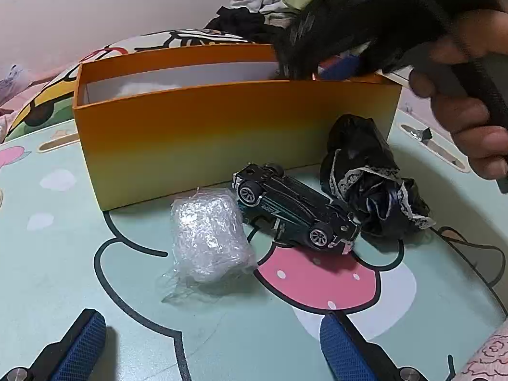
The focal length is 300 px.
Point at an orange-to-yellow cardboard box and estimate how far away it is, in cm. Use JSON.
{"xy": [216, 116], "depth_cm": 14.7}
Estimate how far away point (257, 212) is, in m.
0.151
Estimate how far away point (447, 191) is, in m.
0.195
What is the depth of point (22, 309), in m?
0.120
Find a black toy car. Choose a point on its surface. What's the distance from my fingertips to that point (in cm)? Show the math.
Where the fingertips would meet: at (210, 309), depth ≈ 13.1 cm
Black toy car: at (302, 216), depth ≈ 13.2 cm
Forward = object depth − fingertip depth = 13.2 − 13.1 = 0.1 cm
Right of the fingertips ≈ 4.2 cm
Down from the fingertips ≈ -4.2 cm
Distance = √(forward² + right² + down²) = √(0.1² + 4.2² + (-4.2)²) = 5.9 cm
